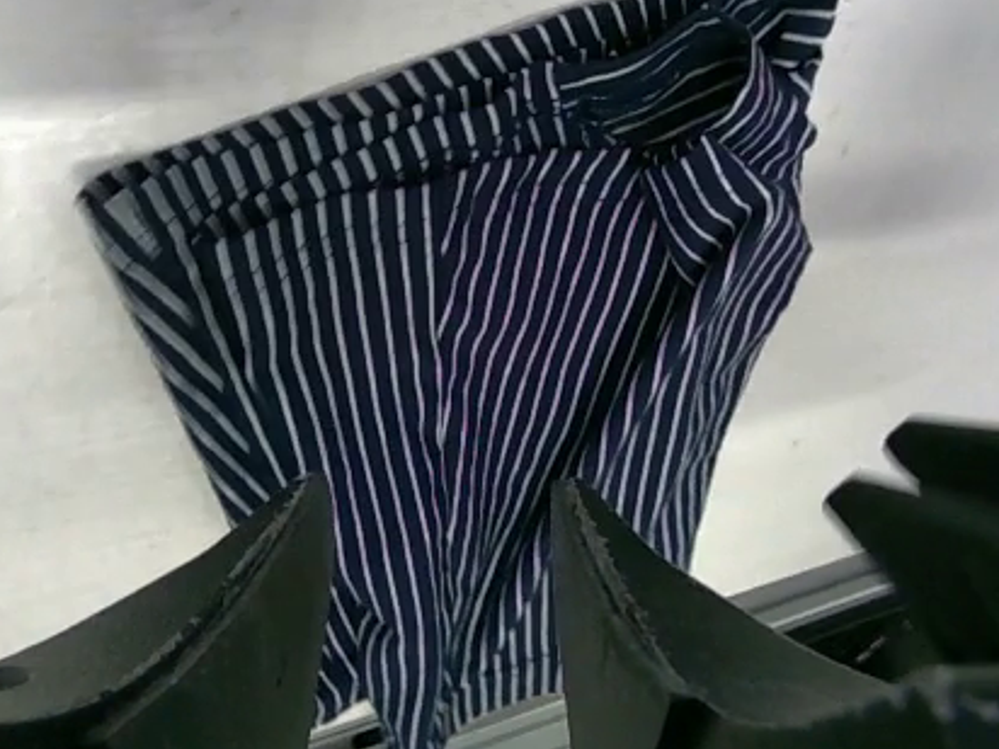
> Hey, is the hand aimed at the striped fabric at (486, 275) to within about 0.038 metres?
No
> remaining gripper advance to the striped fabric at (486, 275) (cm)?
It's 10.3 centimetres.
